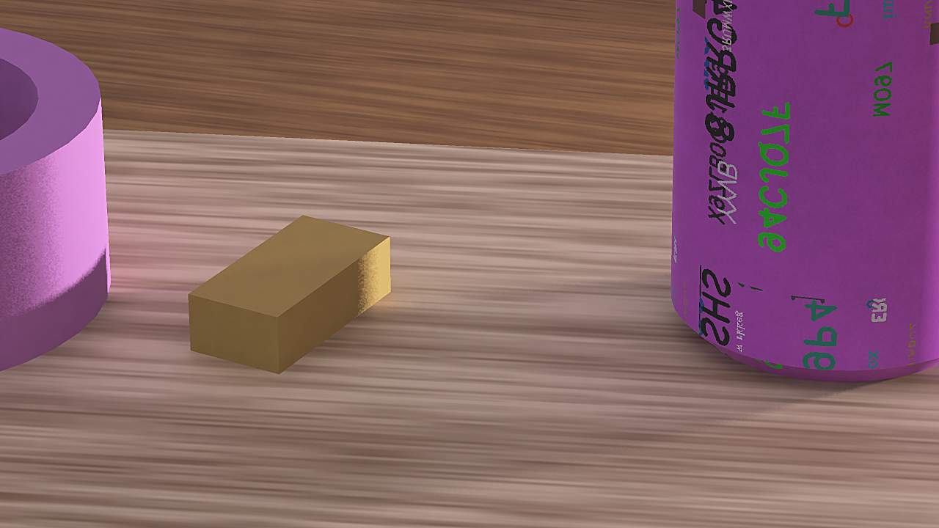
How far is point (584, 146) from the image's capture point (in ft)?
5.765

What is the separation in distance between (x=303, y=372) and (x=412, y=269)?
0.059 meters

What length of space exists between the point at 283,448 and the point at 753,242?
0.113 metres

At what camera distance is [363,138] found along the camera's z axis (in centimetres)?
176.7

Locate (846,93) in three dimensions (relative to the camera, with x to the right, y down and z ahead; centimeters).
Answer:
(8.1, -3.7, 82.6)

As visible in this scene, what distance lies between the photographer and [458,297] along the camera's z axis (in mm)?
903

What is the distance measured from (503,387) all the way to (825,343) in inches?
2.87

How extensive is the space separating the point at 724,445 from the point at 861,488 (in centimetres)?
3.4

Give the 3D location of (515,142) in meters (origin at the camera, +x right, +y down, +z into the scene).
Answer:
(0.021, -0.056, 1.762)

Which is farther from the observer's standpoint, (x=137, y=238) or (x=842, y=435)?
(x=137, y=238)

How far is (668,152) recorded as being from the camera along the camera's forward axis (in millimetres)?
1750

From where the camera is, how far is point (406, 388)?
2.828 feet

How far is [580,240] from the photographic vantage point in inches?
36.64

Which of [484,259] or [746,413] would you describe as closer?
[746,413]

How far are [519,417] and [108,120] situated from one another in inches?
37.84

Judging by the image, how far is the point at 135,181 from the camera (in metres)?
0.964

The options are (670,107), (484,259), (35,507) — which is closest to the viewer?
(35,507)

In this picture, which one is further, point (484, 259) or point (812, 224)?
point (484, 259)

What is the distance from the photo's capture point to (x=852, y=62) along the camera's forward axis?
0.823 m

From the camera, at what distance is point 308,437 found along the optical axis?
84.1cm

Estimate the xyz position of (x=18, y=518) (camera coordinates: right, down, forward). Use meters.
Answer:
(-0.095, 0.054, 0.810)

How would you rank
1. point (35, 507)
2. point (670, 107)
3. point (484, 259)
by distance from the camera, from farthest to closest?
point (670, 107) > point (484, 259) > point (35, 507)

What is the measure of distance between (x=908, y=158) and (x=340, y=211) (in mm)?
170
